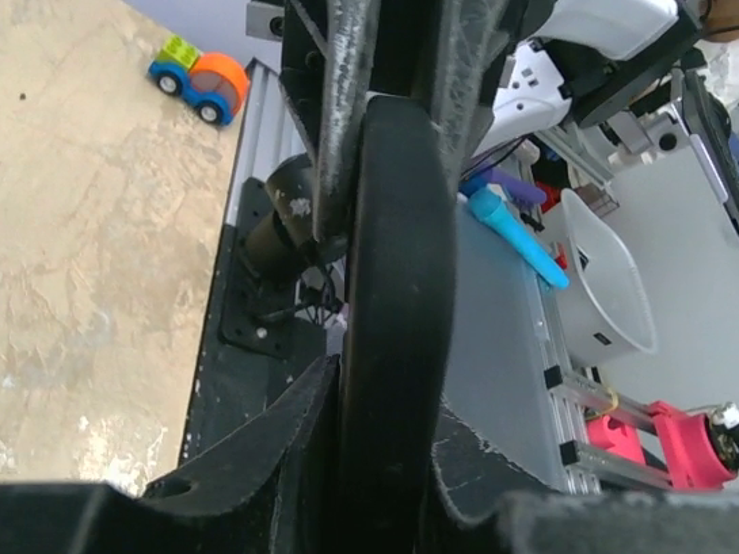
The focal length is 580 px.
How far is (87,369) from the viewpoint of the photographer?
1.408 ft

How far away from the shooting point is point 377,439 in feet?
0.27

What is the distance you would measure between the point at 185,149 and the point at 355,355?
1.864ft

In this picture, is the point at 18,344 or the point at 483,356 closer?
the point at 18,344

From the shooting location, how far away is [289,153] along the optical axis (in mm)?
694

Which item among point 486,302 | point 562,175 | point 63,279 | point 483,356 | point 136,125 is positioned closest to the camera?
point 63,279

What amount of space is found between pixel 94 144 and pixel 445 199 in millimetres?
526

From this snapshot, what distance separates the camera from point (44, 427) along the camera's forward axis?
1.288ft

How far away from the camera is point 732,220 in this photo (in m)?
0.60

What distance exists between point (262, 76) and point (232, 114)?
0.12 m

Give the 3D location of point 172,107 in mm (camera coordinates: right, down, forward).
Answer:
(-204, -176, 616)

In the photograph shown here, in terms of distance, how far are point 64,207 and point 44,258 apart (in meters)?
0.05

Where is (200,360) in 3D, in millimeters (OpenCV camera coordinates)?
(-140, 70, 492)

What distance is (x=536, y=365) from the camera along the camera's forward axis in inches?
32.62

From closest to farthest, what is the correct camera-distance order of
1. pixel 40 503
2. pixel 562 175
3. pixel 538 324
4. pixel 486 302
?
pixel 40 503 < pixel 486 302 < pixel 538 324 < pixel 562 175

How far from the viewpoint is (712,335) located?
86.75 inches

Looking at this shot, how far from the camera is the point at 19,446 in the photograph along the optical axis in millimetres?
378

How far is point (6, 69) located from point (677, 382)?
2.38 m

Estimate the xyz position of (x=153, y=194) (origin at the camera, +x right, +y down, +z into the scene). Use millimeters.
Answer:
(-197, -76, 544)

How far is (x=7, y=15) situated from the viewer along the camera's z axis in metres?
0.53

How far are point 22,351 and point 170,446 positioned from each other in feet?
0.40

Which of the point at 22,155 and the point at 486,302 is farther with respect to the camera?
the point at 486,302

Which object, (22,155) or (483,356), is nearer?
(22,155)
